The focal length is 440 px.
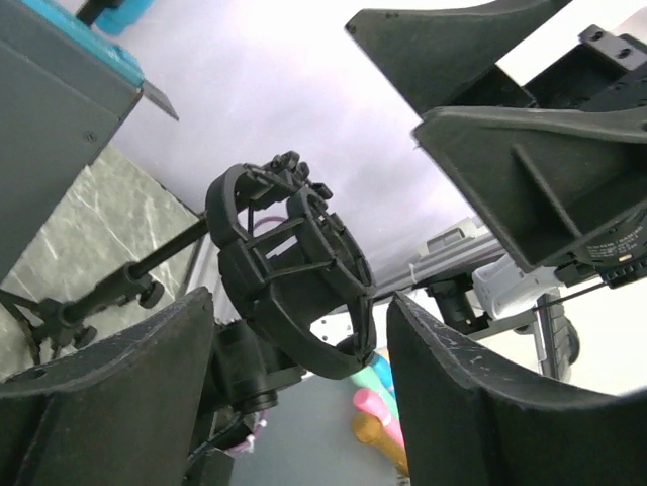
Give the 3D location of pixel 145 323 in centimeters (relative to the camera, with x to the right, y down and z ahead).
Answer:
(-4.4, 2.0, 10.7)

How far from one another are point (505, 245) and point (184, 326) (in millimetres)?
123

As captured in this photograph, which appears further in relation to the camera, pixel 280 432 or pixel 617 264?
pixel 280 432

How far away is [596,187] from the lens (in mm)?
168

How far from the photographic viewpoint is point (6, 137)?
0.17 meters

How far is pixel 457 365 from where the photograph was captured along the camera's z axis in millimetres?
84

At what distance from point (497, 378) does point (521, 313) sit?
513mm

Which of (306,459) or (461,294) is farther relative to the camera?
(306,459)

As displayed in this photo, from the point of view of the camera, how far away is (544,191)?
16.0cm

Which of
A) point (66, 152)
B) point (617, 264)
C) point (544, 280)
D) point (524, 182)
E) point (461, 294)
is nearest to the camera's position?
point (524, 182)

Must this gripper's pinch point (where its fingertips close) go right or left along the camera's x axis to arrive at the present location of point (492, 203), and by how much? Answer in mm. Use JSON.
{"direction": "right", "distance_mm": 71}

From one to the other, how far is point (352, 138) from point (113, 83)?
44.8 cm

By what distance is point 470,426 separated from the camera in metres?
0.07

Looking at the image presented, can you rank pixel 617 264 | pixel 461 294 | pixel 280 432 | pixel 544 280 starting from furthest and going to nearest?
pixel 280 432
pixel 461 294
pixel 544 280
pixel 617 264

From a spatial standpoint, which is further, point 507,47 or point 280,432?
point 280,432

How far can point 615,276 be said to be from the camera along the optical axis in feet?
0.97

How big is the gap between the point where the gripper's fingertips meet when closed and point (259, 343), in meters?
0.29

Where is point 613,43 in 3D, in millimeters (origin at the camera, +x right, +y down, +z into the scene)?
(138, -95, 208)

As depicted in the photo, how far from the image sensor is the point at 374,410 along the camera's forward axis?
72.1 centimetres

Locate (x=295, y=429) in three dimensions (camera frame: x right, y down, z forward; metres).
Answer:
(-0.039, 0.261, 0.607)

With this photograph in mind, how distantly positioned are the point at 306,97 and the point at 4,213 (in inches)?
16.96

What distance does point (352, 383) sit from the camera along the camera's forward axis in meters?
0.77

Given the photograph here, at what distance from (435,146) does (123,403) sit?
115 millimetres

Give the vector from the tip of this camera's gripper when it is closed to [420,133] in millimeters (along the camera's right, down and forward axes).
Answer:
(39, -54, -8)

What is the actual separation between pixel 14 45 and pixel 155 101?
0.05 m

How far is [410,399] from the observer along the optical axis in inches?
4.14

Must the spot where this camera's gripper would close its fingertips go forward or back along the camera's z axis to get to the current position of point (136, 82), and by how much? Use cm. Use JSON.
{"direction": "forward", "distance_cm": 3.2}
